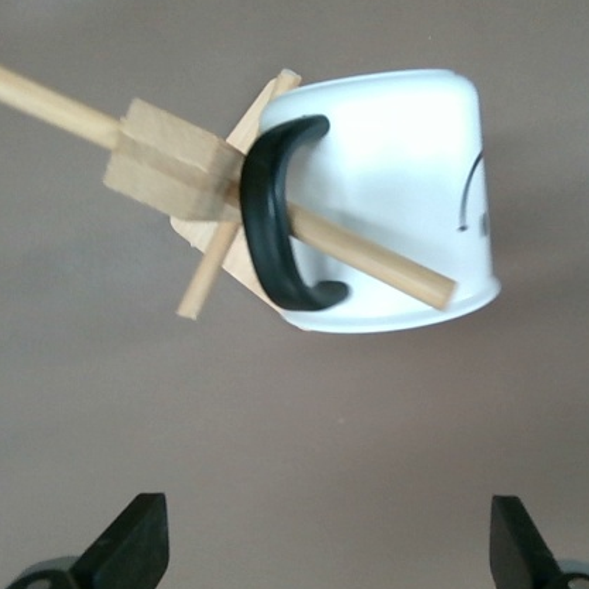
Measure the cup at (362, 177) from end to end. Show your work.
Actual span: about 8.6 cm
Edge pixels: (351, 78), (380, 330)
Apparent span = sqrt((380 - 351)^2 + (330 - 78)^2) = 254 px
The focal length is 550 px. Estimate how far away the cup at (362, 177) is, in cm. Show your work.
Distance = focal length * actual span / apparent span = 550 * 8.6 / 254 = 18.6 cm
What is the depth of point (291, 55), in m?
0.461
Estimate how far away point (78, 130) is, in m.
0.163
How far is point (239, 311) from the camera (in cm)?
49.6
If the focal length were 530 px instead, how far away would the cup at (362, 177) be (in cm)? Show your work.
Distance = focal length * actual span / apparent span = 530 * 8.6 / 254 = 17.9 cm
